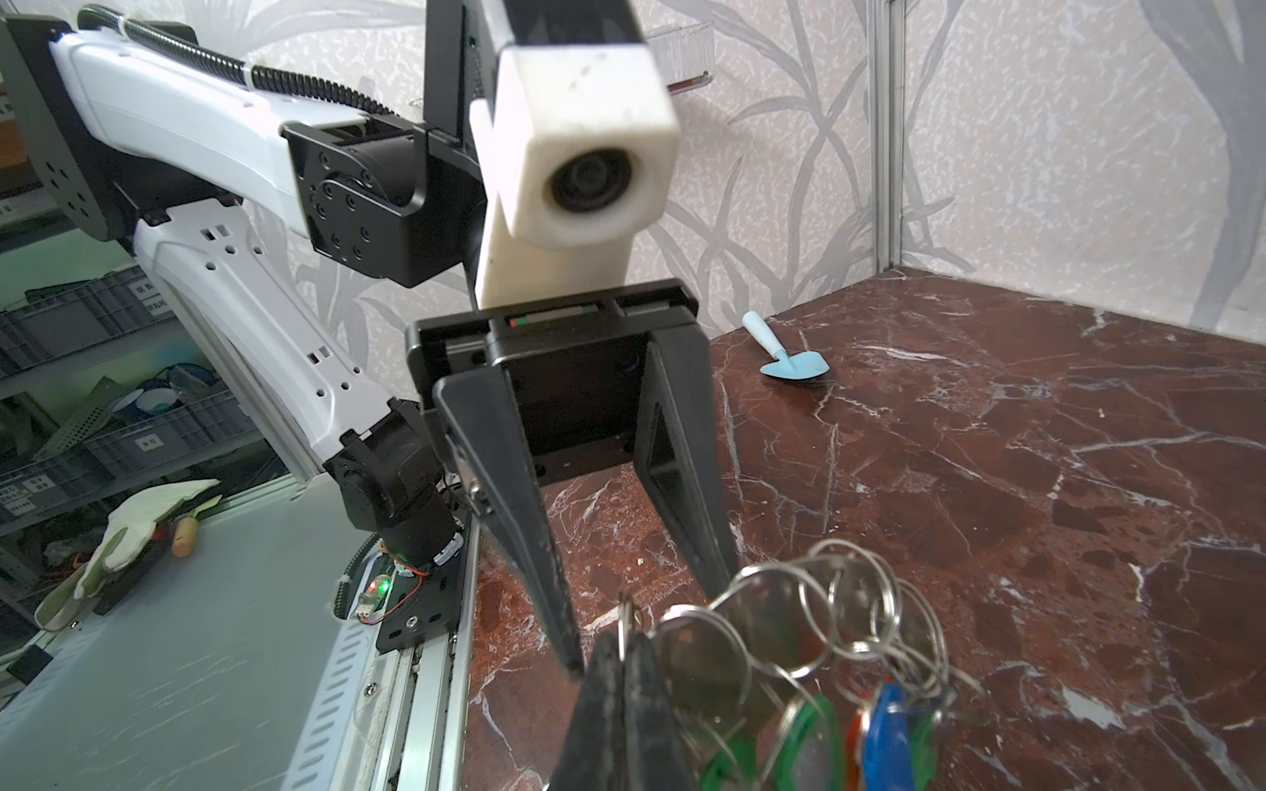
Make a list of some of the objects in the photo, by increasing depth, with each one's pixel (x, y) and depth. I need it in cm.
1. light blue scoop: [805, 365], 54.3 cm
2. gray plastic bin: [181, 432], 169.4 cm

